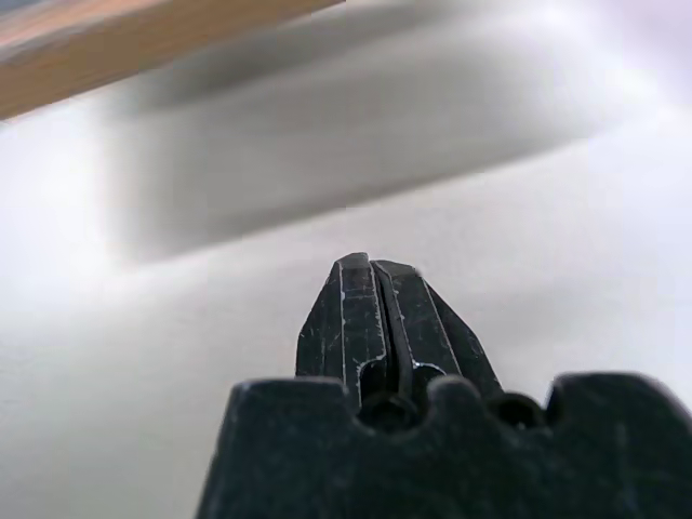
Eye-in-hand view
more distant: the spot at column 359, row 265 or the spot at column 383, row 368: The spot at column 359, row 265.
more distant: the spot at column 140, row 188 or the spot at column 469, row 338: The spot at column 140, row 188.
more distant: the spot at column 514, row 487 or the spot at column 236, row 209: The spot at column 236, row 209.
